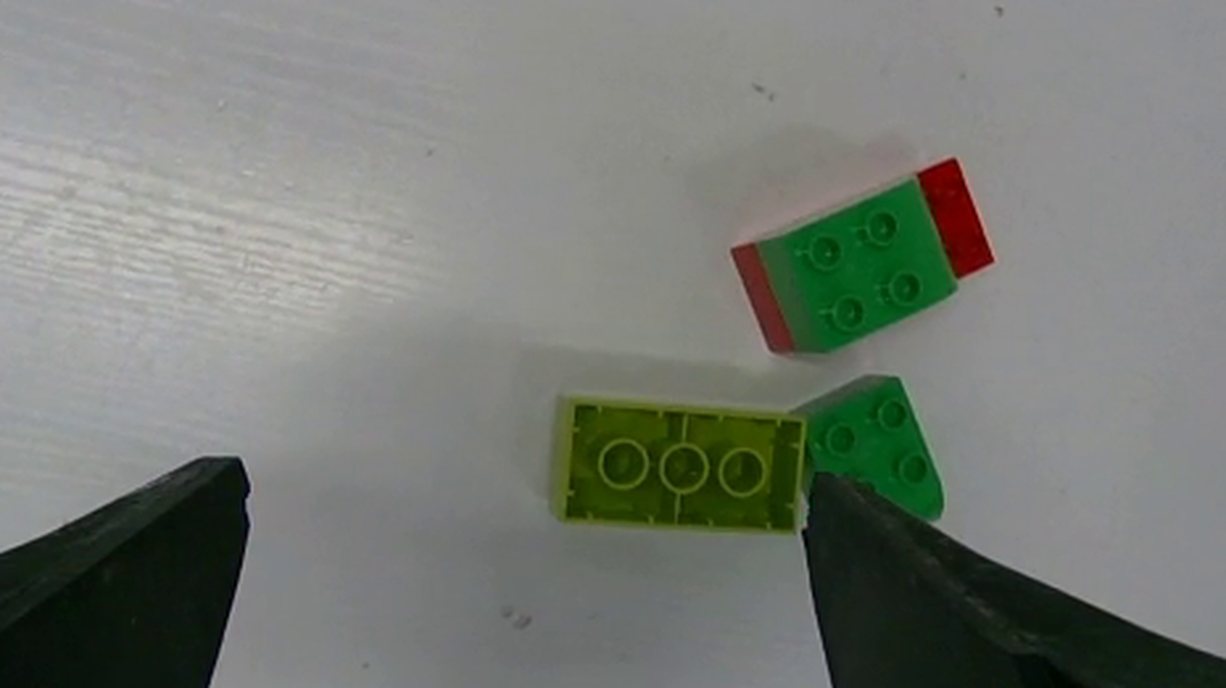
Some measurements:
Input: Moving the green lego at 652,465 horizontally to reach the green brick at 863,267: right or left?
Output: Right.
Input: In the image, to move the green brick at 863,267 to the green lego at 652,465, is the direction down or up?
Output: Down.
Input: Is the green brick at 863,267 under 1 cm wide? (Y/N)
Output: N.
